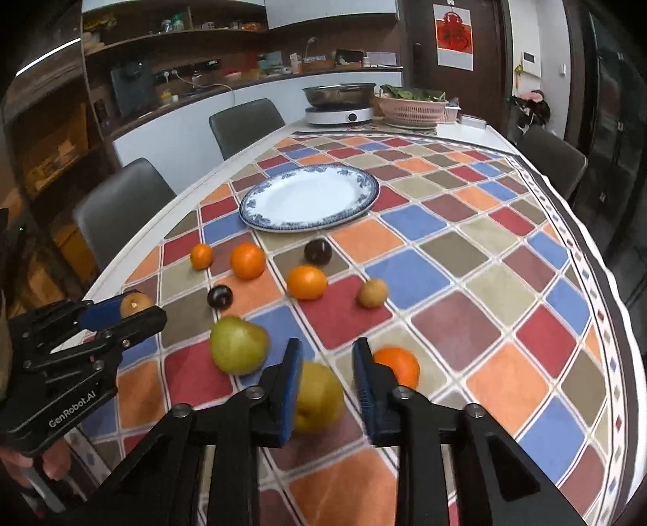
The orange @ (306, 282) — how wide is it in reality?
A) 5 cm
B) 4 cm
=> B
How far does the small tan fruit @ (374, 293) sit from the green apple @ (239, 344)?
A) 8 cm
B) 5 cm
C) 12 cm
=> C
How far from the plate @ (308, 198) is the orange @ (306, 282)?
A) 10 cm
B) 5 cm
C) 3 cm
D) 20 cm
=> D
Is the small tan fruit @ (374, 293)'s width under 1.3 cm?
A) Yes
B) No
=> B
